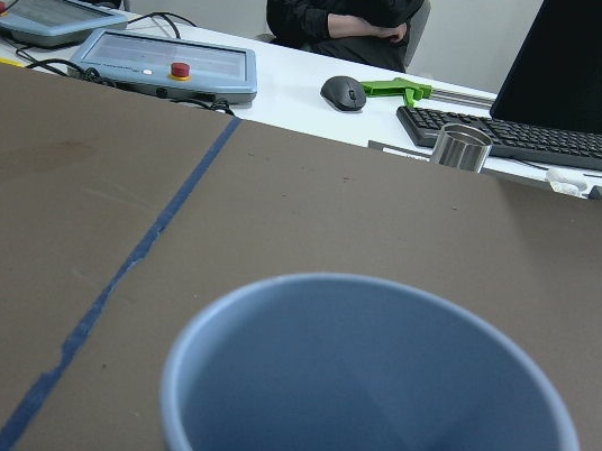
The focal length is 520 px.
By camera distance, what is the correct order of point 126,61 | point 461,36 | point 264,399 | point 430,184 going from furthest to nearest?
point 461,36 > point 126,61 > point 430,184 > point 264,399

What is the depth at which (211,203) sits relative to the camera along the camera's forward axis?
1.328 feet

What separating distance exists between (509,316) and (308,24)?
4.247 ft

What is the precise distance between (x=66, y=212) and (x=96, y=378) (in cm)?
14.9

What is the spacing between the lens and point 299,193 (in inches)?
17.48

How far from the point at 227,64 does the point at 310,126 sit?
209mm

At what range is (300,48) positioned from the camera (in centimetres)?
153.9

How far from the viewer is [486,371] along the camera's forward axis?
0.134 meters

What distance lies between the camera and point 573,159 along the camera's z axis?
881 mm

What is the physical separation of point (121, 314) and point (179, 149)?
213 mm

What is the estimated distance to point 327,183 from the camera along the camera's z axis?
0.469 meters

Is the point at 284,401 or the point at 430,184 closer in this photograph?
the point at 284,401

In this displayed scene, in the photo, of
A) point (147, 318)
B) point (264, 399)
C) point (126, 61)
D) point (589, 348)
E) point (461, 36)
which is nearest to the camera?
point (264, 399)

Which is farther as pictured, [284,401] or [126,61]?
[126,61]

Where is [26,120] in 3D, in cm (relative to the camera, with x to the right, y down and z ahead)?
(-24.6, -9.4, 45.6)

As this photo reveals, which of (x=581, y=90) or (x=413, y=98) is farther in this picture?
(x=413, y=98)

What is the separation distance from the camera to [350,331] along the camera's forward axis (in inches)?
5.87

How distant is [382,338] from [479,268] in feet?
0.908

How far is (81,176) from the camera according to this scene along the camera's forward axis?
1.312 ft

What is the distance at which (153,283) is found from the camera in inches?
12.51

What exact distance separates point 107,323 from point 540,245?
35.4 cm

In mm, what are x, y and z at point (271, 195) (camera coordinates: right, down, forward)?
(-25, -25, 432)

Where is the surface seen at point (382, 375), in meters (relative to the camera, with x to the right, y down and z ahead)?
(0.023, 0.043, 0.151)
